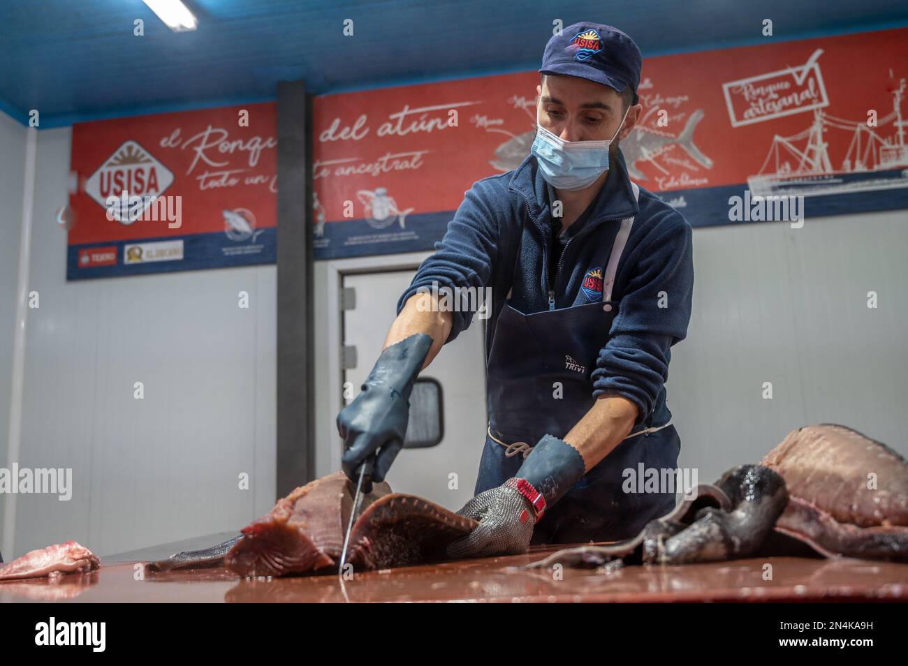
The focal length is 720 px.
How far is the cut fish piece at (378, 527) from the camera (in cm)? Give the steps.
Opposite edges: (236, 542), (477, 524)
True size ≈ 37.0 cm
Size in pixels = √((477 - 236)² + (542 - 524)²) = 242 px
Distance from the camera = focal length × true size / size in pixels = 720 × 37.0 / 242 = 110.1 cm
